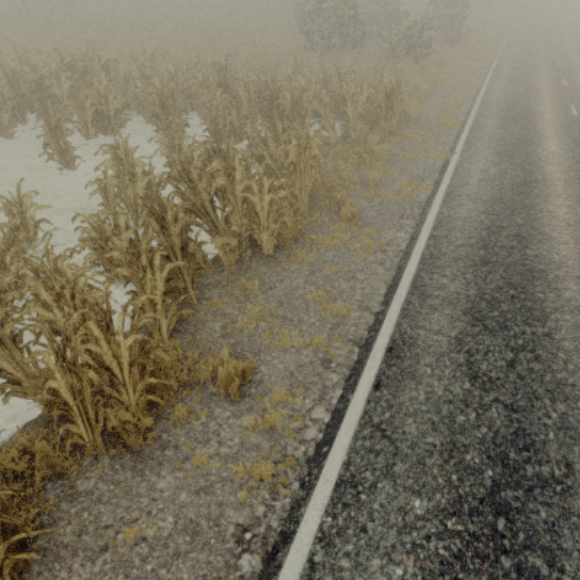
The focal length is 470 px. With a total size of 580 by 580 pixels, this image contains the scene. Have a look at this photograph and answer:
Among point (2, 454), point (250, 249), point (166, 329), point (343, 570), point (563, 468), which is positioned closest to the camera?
point (343, 570)

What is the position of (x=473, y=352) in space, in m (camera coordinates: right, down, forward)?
(2.50, 0.83, 6.18)

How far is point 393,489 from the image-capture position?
4.75 metres

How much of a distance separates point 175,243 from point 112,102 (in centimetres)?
906

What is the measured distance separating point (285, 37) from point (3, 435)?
98.1ft

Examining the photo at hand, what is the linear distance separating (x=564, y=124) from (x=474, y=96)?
16.1ft

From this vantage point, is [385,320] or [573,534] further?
[385,320]

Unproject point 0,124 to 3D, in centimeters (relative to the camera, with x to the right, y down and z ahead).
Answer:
(-802, -472, 1361)

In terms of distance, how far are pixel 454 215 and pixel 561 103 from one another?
40.5 feet

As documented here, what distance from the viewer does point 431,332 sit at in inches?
258

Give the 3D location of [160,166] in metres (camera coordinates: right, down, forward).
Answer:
(-3.64, -3.60, 13.52)

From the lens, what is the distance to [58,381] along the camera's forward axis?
15.4 ft

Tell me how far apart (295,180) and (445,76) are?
16.8m

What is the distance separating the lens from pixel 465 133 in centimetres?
1418

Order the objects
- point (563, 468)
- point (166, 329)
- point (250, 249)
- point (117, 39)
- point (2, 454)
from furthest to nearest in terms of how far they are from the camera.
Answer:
point (117, 39)
point (250, 249)
point (166, 329)
point (2, 454)
point (563, 468)

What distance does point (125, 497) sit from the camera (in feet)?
16.5

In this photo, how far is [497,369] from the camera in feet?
19.4

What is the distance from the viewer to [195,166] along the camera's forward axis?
839cm

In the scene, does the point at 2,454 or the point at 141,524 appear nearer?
the point at 141,524

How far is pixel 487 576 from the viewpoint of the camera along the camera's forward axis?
13.3ft

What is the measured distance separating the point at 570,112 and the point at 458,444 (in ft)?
54.0

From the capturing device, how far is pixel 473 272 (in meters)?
7.71

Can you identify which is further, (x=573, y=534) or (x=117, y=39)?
(x=117, y=39)
